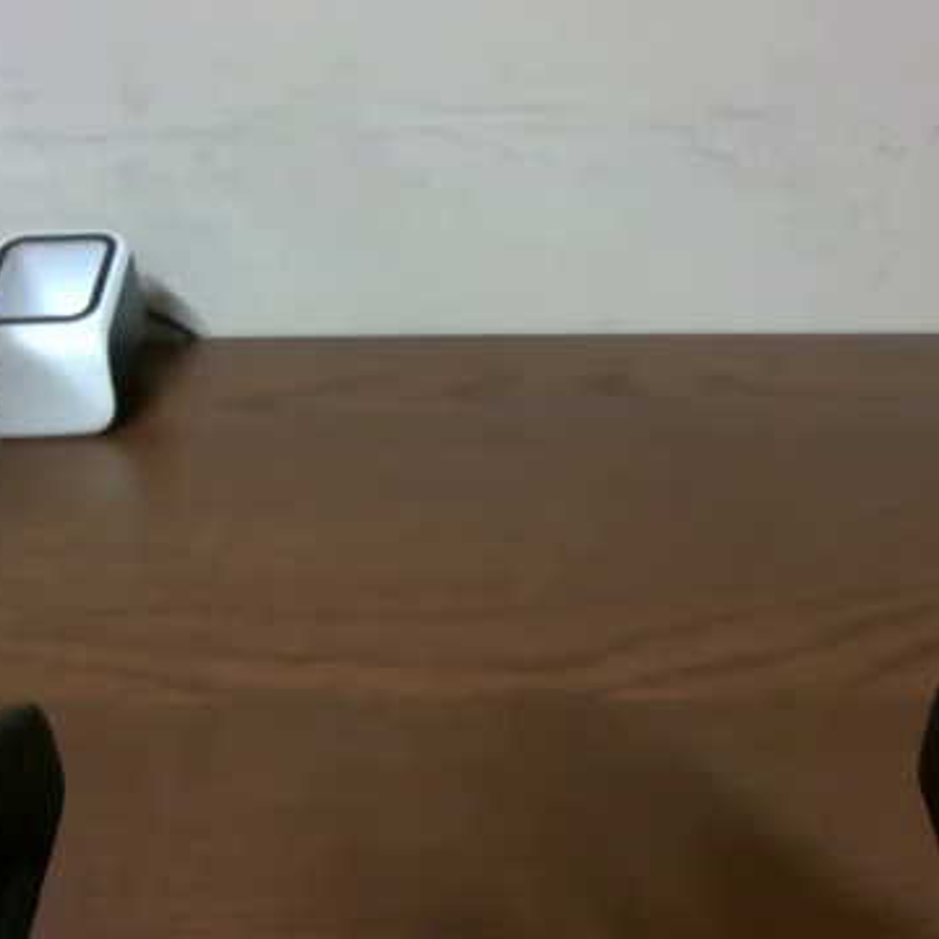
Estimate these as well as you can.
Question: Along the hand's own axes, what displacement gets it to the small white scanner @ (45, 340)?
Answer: Left 0.237 m, down 0.057 m, forward 0.374 m.

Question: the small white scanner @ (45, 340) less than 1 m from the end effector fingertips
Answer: Yes.

